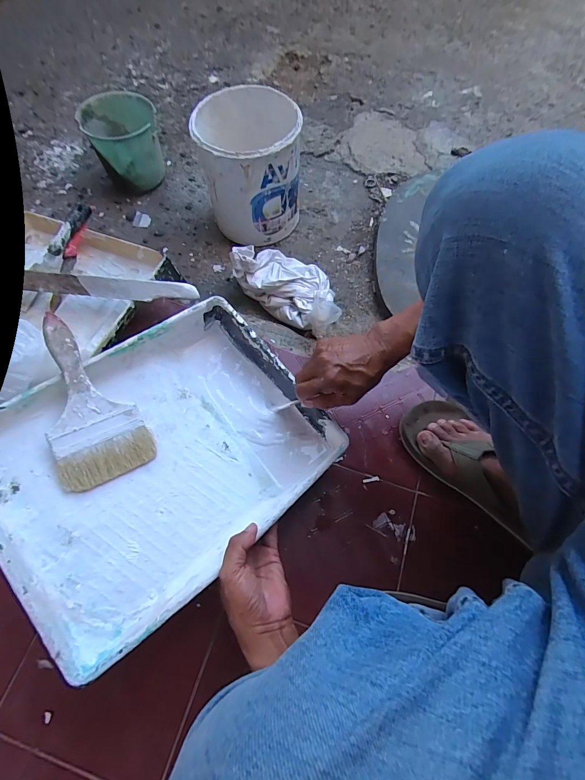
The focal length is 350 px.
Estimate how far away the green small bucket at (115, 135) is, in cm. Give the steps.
Opposite edges: (123, 90), (124, 190)
True size across the line of sight: about 20.1 cm
Apparent size = sqrt((124 - 123)^2 + (190 - 90)^2) = 100 px
Distance = focal length * true size / apparent size = 350 * 20.1 / 100 = 70.4 cm
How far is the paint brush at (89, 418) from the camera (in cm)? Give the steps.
Opposite edges: (46, 312), (122, 476)
True size across the line of sight: about 20.6 cm
Apparent size = sqrt((122 - 46)^2 + (476 - 312)^2) = 181 px
Distance = focal length * true size / apparent size = 350 * 20.6 / 181 = 39.8 cm
